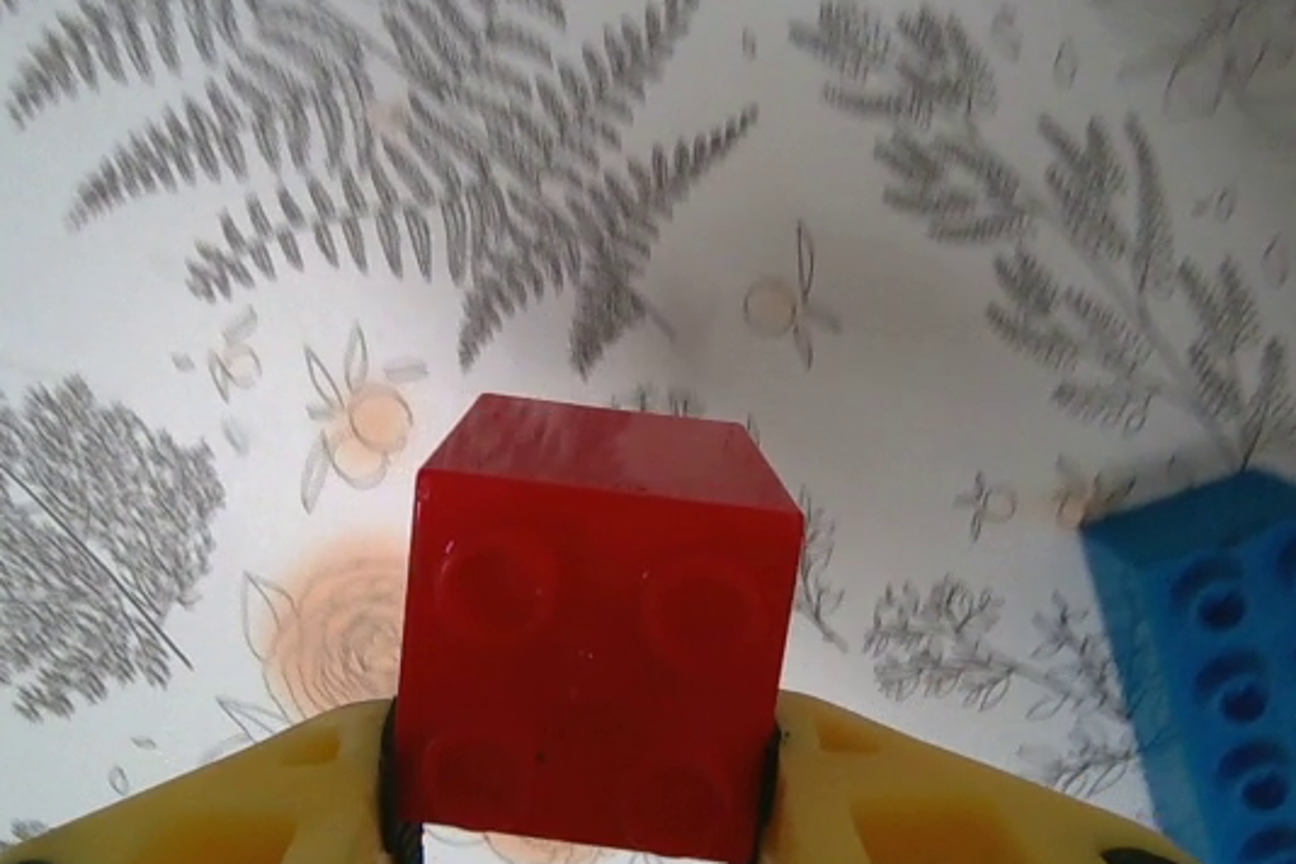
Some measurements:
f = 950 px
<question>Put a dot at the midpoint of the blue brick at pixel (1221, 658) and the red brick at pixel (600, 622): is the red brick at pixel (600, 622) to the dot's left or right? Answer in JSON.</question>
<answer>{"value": "left"}</answer>
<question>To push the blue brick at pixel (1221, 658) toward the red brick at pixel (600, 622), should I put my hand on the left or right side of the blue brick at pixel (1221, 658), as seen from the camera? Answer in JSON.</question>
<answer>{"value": "right"}</answer>
